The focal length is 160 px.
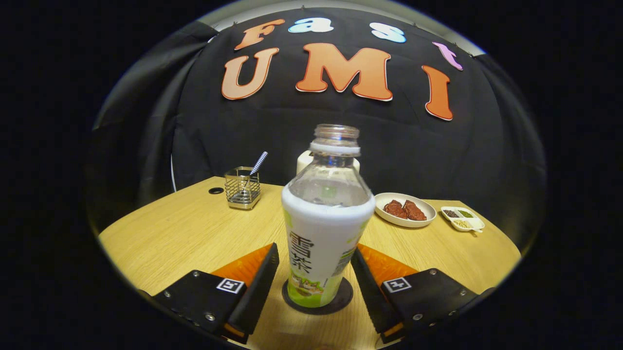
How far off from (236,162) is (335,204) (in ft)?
2.142

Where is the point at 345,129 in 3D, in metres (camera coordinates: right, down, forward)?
(0.017, -0.034, 0.086)

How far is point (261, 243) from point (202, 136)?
0.688 metres

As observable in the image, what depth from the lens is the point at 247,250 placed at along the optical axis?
22.5 centimetres

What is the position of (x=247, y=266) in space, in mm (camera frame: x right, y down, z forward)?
(-51, 74, 96)

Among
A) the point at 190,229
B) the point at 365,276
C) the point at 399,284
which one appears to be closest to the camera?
the point at 399,284

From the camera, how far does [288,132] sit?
1.765 ft

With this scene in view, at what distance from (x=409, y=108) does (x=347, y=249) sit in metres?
0.603

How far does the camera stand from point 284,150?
0.562 meters

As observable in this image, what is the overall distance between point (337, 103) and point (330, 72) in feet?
0.489

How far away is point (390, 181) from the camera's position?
0.545 metres

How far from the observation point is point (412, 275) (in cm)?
6.9

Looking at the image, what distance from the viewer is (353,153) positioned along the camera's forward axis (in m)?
0.088

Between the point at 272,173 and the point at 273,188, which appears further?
the point at 272,173

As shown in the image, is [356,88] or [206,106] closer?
[356,88]

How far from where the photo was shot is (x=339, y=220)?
0.243ft

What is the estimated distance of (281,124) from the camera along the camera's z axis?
1.742ft

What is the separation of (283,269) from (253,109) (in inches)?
23.74

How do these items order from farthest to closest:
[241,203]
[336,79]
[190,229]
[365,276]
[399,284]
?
1. [336,79]
2. [241,203]
3. [190,229]
4. [365,276]
5. [399,284]

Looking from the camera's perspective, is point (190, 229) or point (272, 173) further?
point (272, 173)

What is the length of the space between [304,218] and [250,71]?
0.734 metres

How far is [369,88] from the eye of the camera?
0.446 meters

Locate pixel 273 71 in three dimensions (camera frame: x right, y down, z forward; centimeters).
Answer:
(-16.2, -49.2, 46.5)
